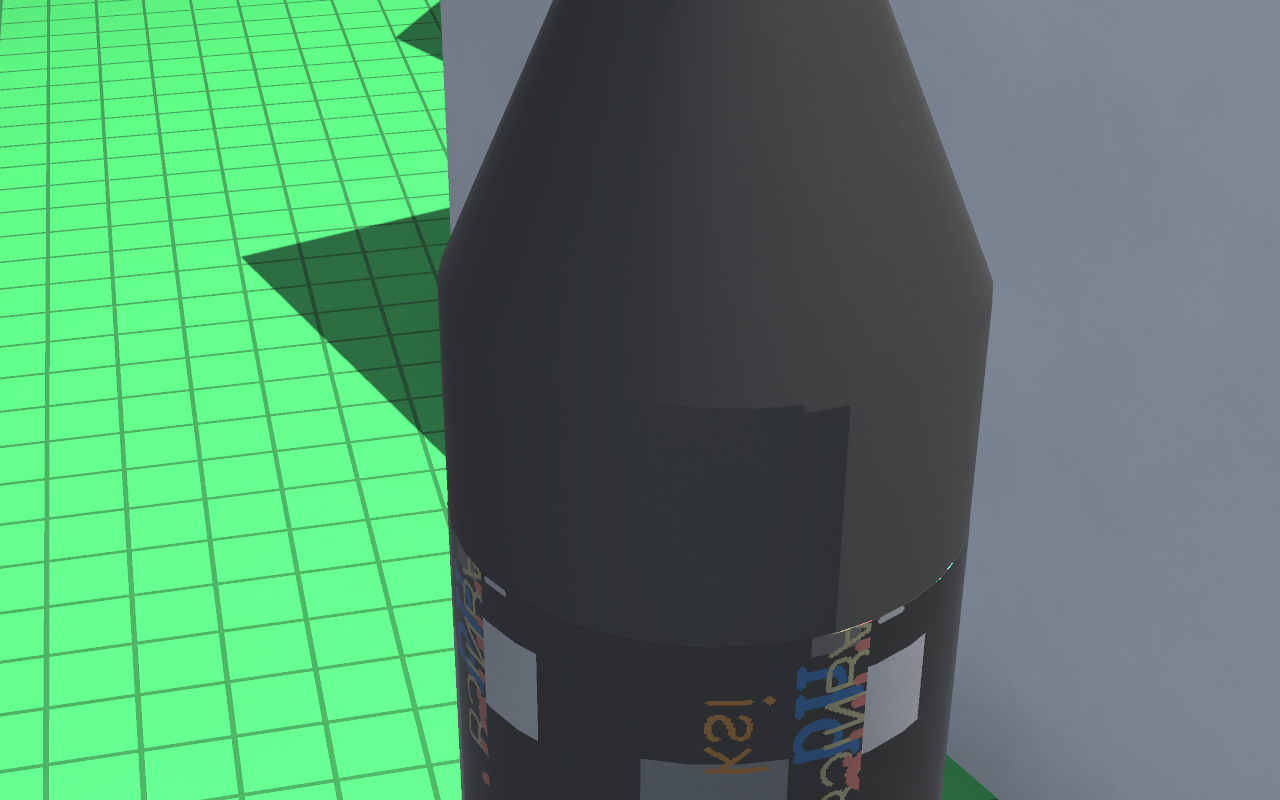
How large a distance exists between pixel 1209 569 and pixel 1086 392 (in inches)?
1.67

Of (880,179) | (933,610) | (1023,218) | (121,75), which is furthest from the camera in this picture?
(121,75)

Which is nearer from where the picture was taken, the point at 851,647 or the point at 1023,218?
the point at 851,647

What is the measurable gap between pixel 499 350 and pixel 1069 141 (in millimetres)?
169

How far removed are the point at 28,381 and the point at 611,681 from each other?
41.0 cm

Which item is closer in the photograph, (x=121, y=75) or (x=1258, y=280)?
(x=1258, y=280)

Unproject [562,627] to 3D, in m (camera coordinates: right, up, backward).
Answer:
(-0.010, -0.030, -0.266)

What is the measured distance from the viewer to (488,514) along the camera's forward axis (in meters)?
0.268

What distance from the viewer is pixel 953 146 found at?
413mm

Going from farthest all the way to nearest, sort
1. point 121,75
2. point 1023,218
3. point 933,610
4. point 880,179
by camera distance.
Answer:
point 121,75
point 1023,218
point 933,610
point 880,179

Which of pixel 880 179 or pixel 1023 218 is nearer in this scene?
pixel 880 179

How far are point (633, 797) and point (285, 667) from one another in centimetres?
24.4

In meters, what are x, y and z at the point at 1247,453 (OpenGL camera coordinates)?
(0.110, -0.010, -0.364)

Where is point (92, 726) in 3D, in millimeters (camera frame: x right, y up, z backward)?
(-131, -78, -481)

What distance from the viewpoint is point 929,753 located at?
29.2 cm

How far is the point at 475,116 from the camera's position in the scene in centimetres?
60.6

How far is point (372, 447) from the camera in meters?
0.595

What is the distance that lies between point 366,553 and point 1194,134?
0.273 metres

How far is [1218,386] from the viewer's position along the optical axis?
1.199 feet

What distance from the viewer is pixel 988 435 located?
42.8 cm

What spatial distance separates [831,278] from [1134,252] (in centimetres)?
14.9

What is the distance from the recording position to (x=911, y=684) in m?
0.278

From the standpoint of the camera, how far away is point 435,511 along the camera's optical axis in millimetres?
565
